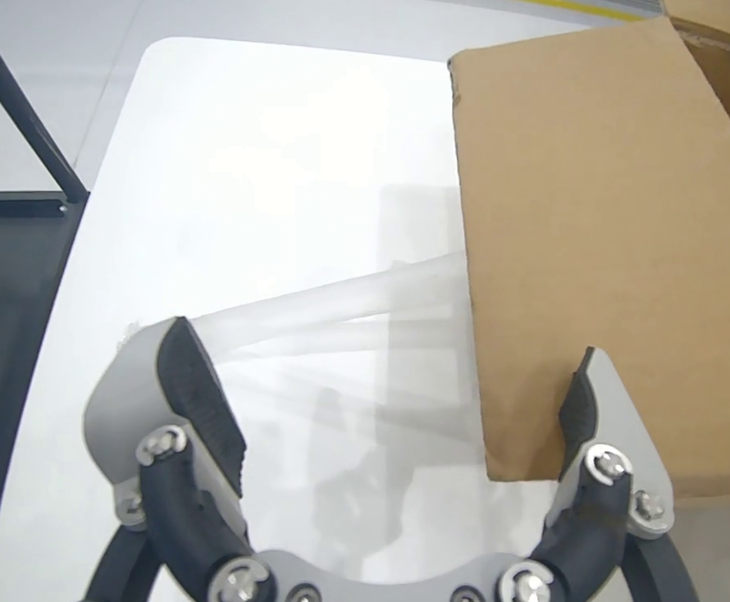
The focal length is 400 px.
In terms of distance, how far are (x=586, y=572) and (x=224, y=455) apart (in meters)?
0.082

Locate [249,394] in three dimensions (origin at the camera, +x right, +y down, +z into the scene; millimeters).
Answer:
(-70, 57, 239)

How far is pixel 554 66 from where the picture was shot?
0.631 feet

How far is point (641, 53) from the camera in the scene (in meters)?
0.185

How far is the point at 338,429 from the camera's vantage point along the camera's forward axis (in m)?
0.235

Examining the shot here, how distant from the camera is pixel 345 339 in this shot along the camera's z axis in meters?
0.264

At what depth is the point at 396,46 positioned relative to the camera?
62.79 inches

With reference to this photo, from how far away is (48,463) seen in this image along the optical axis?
205mm

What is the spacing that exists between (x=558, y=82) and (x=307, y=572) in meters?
0.220

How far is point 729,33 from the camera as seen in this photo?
20.3 cm

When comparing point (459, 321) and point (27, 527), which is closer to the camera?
point (27, 527)

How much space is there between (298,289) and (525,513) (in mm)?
205

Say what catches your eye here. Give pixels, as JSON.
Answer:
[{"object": "clear plastic strip", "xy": [342, 307]}]

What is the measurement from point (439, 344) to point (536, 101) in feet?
0.501

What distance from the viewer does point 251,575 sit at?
58 millimetres

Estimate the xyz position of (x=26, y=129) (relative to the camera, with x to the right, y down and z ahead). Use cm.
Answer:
(-37.8, -19.1, 44.5)

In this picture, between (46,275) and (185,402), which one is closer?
(185,402)
